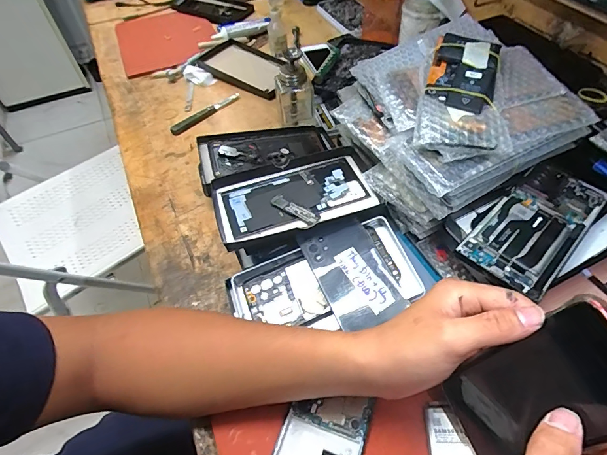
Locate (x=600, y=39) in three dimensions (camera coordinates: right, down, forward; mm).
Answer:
(348, -220, 425)

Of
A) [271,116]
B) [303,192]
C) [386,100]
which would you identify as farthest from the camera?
[271,116]

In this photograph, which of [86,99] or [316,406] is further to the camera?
[86,99]

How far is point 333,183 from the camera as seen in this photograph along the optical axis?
1.454ft

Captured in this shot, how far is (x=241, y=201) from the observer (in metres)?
0.438

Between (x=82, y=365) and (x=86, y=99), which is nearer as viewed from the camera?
(x=82, y=365)

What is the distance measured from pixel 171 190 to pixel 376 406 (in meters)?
0.376

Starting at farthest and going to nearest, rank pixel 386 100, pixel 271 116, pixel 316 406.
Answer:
pixel 271 116 → pixel 386 100 → pixel 316 406

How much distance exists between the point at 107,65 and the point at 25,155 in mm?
1095

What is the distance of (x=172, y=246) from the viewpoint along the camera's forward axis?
0.463 metres

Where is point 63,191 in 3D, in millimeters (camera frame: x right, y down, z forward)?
(-570, -85, 919)

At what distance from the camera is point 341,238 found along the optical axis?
1.316 feet

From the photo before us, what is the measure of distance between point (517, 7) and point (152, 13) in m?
0.755

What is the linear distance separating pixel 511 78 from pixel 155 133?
19.47 inches

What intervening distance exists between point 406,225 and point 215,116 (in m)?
0.378

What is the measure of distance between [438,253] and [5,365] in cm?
40.0

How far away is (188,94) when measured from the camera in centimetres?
66.2

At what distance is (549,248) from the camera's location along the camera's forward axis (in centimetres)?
32.2

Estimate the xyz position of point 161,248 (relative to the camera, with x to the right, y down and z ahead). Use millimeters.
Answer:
(-172, 26, 462)

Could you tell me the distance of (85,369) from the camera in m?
0.303

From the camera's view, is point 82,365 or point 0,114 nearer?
point 82,365

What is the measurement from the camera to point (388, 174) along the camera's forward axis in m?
0.411

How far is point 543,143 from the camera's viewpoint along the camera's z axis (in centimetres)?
35.7
